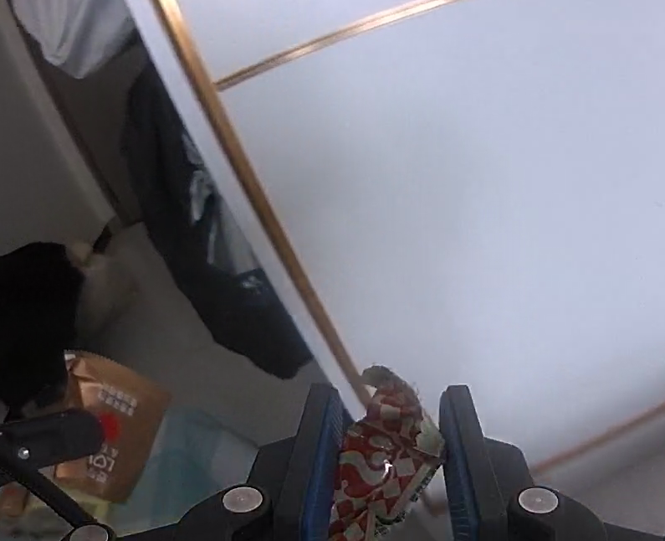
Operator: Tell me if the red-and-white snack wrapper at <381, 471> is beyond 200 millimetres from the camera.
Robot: no
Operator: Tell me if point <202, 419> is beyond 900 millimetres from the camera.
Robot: no
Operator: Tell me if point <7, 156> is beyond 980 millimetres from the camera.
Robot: yes
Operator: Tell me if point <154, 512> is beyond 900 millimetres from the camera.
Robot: no
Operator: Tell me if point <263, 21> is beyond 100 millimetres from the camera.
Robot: yes
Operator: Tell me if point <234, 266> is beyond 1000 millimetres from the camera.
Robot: no
